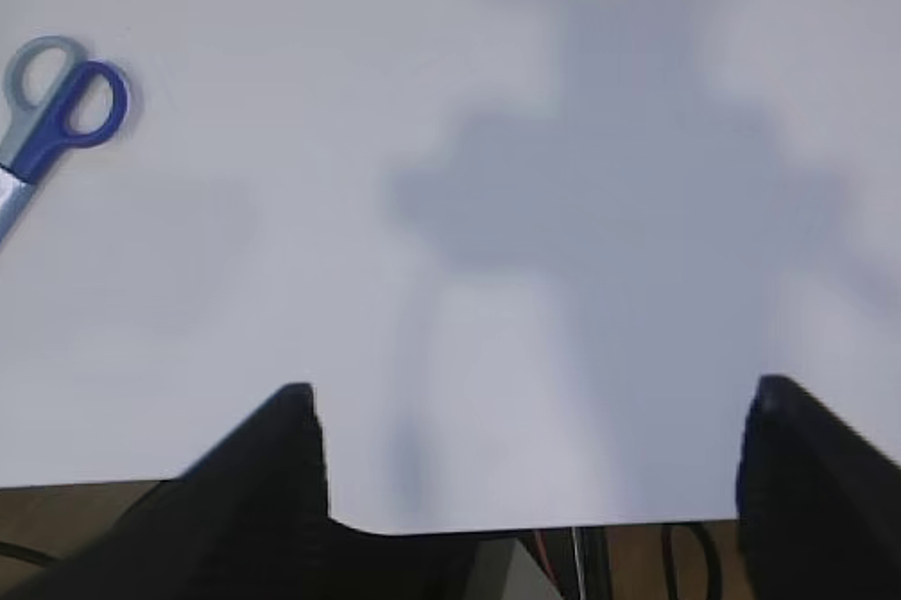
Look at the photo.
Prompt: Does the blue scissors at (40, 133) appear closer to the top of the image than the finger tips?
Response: Yes.

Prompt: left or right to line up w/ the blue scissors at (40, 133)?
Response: Left.

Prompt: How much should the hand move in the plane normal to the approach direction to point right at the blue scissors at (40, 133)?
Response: 184 mm left; 38 mm down.

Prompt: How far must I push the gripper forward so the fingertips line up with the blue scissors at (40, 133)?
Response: About 232 mm.

